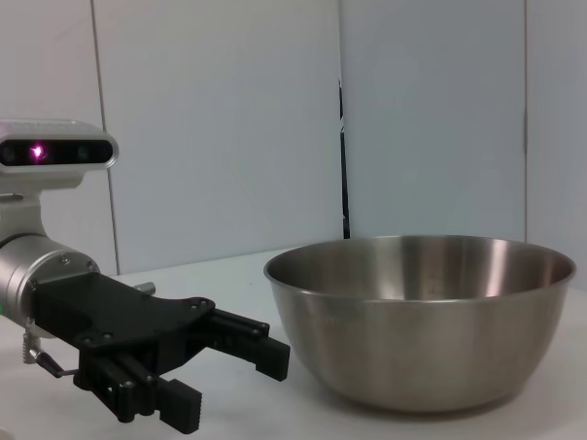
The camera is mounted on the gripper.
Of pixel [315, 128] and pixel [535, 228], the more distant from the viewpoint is pixel [315, 128].
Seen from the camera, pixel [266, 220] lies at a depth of 94.7 centimeters.
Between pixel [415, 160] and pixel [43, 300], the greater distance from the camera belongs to pixel [415, 160].
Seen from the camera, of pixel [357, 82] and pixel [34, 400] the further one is pixel [357, 82].
